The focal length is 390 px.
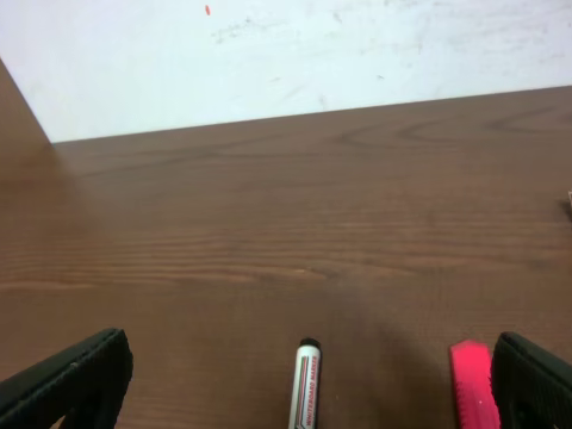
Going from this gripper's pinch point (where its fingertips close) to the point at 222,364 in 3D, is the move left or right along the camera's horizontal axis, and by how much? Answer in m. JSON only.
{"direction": "left", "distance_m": 0.050}

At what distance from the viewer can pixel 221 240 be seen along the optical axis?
394 mm

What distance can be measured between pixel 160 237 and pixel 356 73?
0.352m

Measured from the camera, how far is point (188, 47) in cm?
56.3

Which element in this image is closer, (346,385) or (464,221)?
(346,385)

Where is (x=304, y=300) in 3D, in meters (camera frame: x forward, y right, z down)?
(0.311, 0.015, 0.069)

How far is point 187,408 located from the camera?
25.8 centimetres

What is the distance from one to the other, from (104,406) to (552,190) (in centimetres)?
40.6

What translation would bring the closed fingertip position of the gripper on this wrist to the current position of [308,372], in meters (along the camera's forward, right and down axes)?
(0.151, 0.010, 0.067)

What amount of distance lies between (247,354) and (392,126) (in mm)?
365

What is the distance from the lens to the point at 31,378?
0.070 m

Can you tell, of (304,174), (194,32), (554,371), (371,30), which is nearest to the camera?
(554,371)

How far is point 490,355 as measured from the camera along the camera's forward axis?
0.774 feet

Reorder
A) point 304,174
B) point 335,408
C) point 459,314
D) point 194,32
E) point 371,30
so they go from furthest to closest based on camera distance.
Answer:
point 194,32 > point 371,30 > point 304,174 > point 459,314 > point 335,408

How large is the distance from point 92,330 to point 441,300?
284 millimetres

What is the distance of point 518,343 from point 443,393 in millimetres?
174

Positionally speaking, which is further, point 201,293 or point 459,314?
point 201,293

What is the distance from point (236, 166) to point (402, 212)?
232 mm

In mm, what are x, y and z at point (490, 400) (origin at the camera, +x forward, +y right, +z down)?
(211, 115, 105)

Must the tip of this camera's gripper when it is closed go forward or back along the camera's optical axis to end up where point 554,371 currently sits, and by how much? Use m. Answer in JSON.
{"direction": "back", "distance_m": 0.024}

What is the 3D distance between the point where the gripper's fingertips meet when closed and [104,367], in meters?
0.046

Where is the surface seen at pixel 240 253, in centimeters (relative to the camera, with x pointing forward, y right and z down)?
(37.2, -4.3, 3.7)

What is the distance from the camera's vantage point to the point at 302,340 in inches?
11.10

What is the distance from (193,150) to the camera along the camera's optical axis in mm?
570

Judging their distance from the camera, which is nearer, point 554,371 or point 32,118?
point 554,371

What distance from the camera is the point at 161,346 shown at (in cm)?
30.3

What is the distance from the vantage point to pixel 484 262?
1.000 ft
